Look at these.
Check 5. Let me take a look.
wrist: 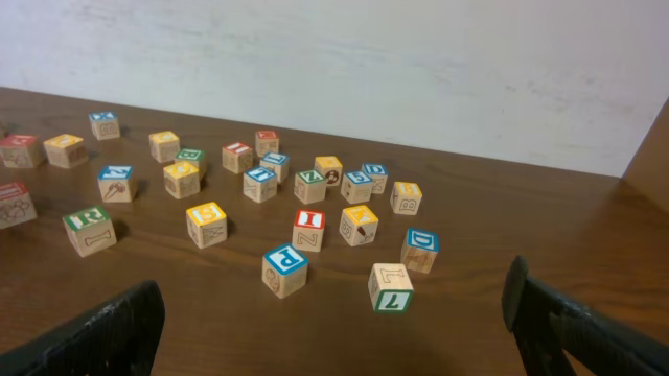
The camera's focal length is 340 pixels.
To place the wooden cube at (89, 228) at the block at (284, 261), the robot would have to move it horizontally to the right in the image.
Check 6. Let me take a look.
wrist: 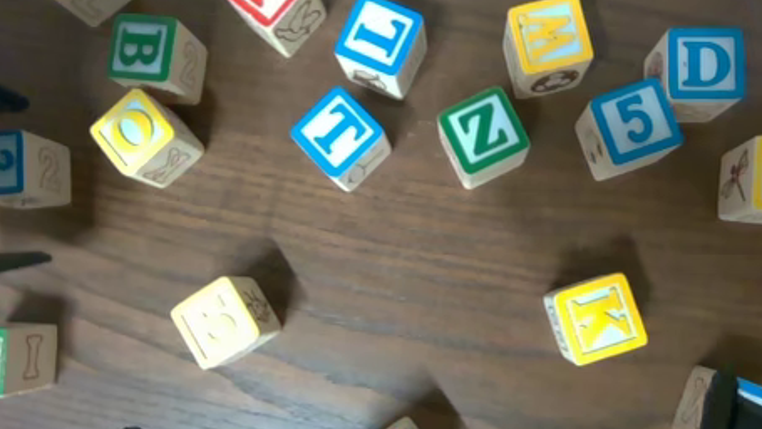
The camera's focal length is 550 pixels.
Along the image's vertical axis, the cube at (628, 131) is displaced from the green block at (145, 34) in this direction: down.
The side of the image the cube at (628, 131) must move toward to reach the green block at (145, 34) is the left.
